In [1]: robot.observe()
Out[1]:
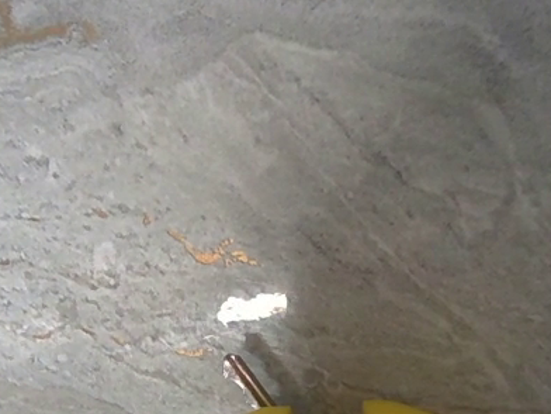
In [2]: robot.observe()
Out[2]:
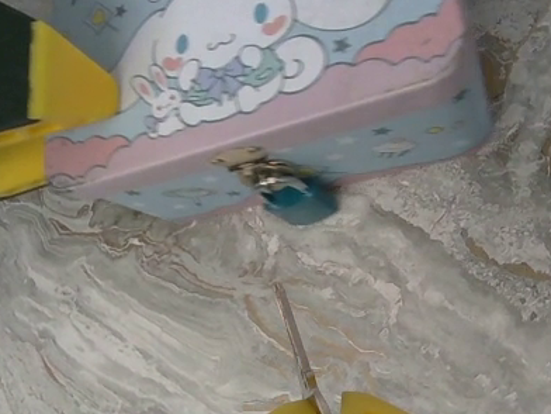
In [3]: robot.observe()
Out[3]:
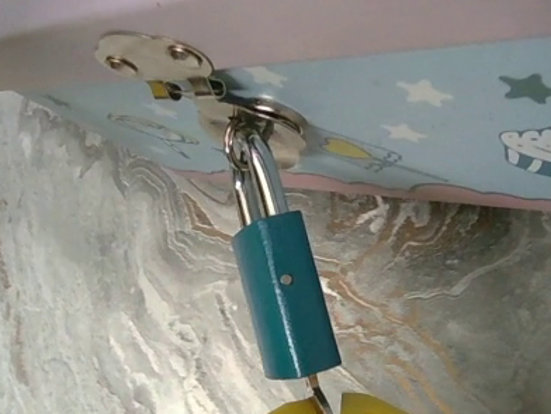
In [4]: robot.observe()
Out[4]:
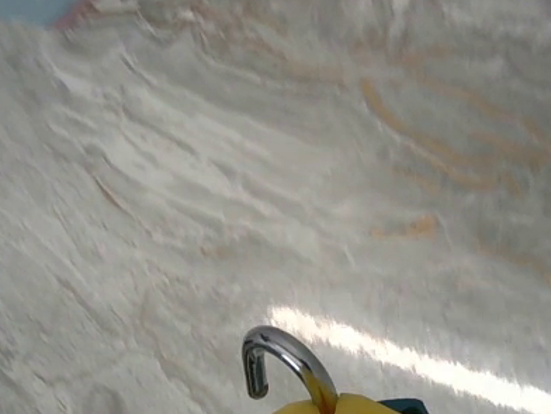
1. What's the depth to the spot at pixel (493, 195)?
0.16 m
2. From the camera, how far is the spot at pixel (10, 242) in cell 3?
0.28 m
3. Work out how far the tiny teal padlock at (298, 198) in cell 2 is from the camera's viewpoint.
0.22 m
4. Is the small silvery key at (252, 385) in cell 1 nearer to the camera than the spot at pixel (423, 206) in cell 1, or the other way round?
the spot at pixel (423, 206) in cell 1
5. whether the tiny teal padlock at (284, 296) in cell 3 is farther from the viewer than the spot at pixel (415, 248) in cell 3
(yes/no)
no
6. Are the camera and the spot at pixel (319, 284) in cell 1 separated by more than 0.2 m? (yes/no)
no
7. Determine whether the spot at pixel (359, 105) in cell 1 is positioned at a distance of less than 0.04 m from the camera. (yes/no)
no
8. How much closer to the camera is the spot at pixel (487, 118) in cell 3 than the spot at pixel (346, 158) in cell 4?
0.11 m
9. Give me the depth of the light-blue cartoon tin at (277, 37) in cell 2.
0.19 m
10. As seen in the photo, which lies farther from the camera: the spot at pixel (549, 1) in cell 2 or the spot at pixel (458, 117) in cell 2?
the spot at pixel (549, 1) in cell 2
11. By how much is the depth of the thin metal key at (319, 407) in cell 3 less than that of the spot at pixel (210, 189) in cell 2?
0.15 m
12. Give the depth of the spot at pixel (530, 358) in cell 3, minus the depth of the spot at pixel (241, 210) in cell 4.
-0.11 m
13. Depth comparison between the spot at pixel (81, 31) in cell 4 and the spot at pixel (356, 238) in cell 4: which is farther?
the spot at pixel (81, 31) in cell 4
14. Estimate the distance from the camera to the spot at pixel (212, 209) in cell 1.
0.09 m
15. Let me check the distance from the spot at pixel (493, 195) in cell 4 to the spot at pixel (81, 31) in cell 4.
0.19 m
